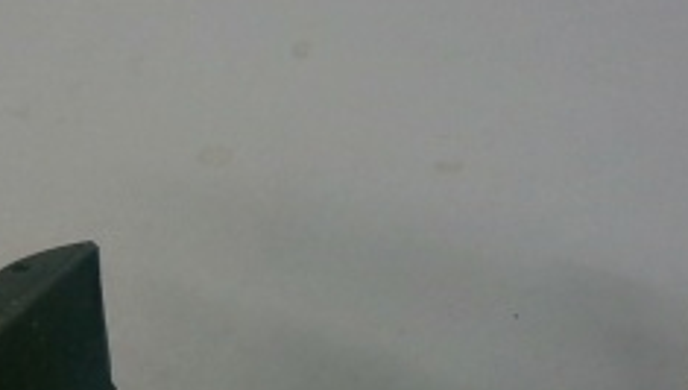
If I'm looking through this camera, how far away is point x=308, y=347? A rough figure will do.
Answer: Point x=308, y=347 sits about 13cm away.
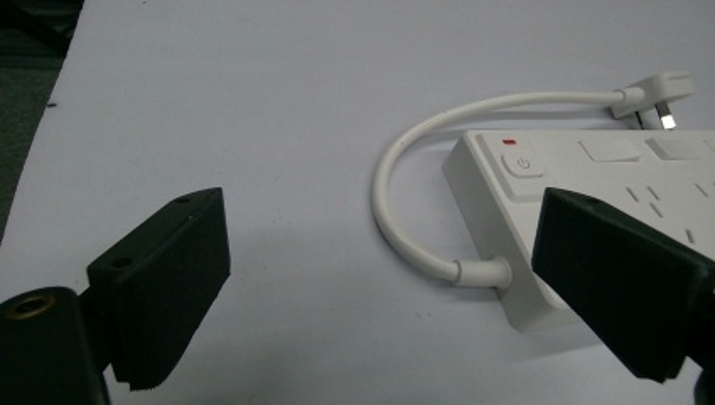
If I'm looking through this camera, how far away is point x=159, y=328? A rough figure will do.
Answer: Point x=159, y=328 sits about 7cm away.
